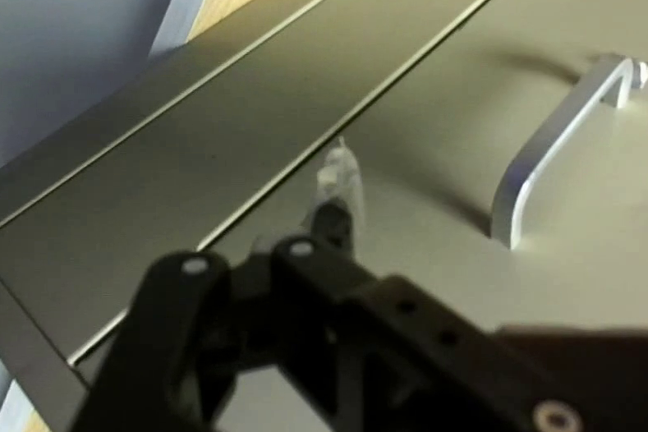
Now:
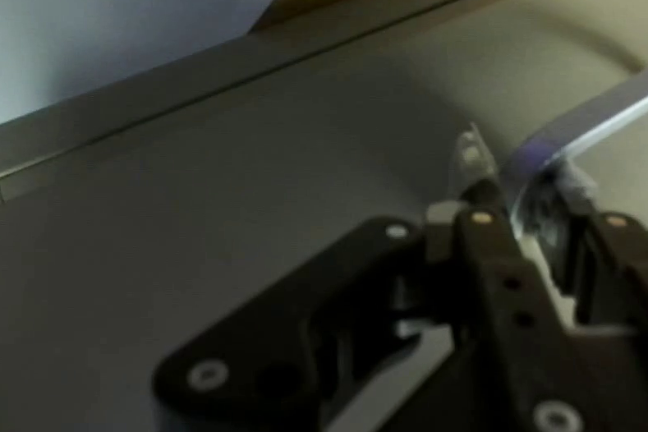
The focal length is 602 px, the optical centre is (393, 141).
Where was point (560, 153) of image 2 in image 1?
moved
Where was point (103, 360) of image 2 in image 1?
hidden
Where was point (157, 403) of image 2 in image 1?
on the gripper
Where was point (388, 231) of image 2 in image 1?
on the gripper
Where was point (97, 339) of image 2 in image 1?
hidden
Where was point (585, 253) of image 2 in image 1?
on the gripper
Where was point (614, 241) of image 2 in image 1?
on the gripper
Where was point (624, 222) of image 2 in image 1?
on the gripper
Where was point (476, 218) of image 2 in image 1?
on the gripper
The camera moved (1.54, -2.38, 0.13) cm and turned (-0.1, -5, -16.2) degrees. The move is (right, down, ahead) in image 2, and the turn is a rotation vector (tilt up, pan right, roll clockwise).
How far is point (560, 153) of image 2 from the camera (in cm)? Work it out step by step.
In image 1: it moved, so can't triangulate
Depth by eye ≈ 15.8 cm
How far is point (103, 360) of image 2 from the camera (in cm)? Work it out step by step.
In image 1: hidden, so can't triangulate
Depth by eye ≈ 17.3 cm
